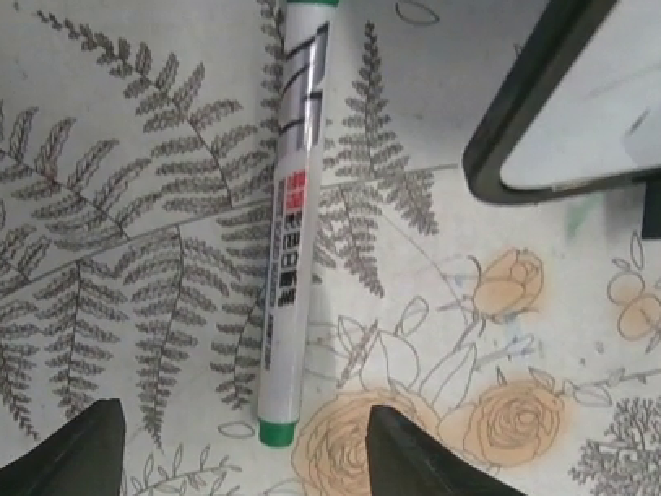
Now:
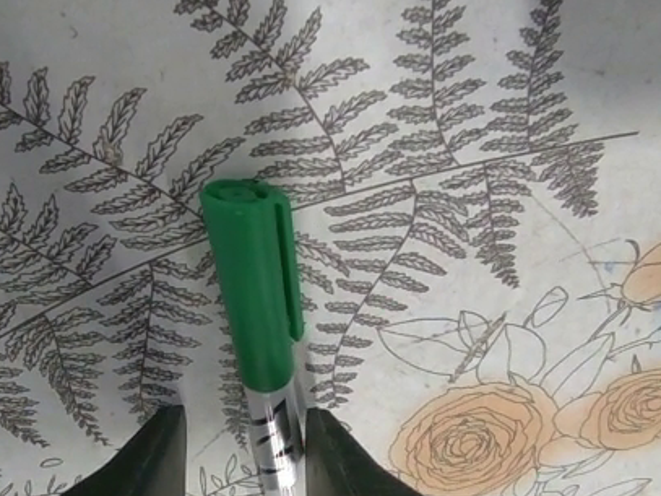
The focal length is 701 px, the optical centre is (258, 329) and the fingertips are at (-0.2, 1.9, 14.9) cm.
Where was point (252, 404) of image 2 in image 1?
[165, 402]
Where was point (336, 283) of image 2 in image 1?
[231, 287]
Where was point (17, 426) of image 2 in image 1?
out of view
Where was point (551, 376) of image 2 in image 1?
[427, 385]
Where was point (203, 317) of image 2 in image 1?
[122, 314]
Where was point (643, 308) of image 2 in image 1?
[495, 320]
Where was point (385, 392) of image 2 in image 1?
[282, 395]
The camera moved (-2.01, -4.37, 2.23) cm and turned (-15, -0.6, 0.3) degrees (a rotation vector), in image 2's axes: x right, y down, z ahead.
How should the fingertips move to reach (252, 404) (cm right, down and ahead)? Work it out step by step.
In image 1: (165, 402)
Lens distortion: small
With the camera's turn undone = (165, 402) rotated by (15, 0.6, -0.3) degrees = (172, 218)
Parallax in y = 218 - 404 = -186 px
Pixels from centre = 218 - 329 = -111 px
Depth = (focal length × move down - pixels from centre × move ahead) / parallax = (701 × (-4.37) - (-111) × 2.23) / (-186) = (-3063.37 - (-247.53)) / (-186) = -2815.84 / (-186) = 15.1 cm
Right of the camera = (x - centre x) × depth / focal length = (252 - 258) × 15.1 / 701 = -0.1 cm
Down from the camera = (y - centre y) × depth / focal length = (404 - 329) × 15.1 / 701 = 1.6 cm
Offset = (right, down, depth) - fingertips = (-0.1, 1.6, 15.1) - (-0.2, 1.9, 14.9) = (0.1, -0.3, 0.2) cm
Would closing now pinch that exact spot? yes
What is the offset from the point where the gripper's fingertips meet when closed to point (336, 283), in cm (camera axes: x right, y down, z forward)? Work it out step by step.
In image 1: (231, 287)
Lens distortion: small
With the camera's turn undone = (231, 287) rotated by (15, 0.6, -0.3) degrees = (236, 96)
Parallax in y = 96 - 283 = -187 px
Pixels from centre = 96 - 329 = -233 px
Depth = (focal length × move down - pixels from centre × move ahead) / parallax = (701 × (-4.37) - (-233) × 2.23) / (-187) = (-3063.37 - (-519.59)) / (-187) = -2543.78 / (-187) = 13.6 cm
Right of the camera = (x - centre x) × depth / focal length = (336 - 258) × 13.6 / 701 = 1.5 cm
Down from the camera = (y - centre y) × depth / focal length = (283 - 329) × 13.6 / 701 = -0.9 cm
Offset = (right, down, depth) - fingertips = (1.5, -0.9, 13.6) - (-0.2, 1.9, 14.9) = (1.7, -2.8, -1.3) cm
Would closing now pinch that exact spot? no
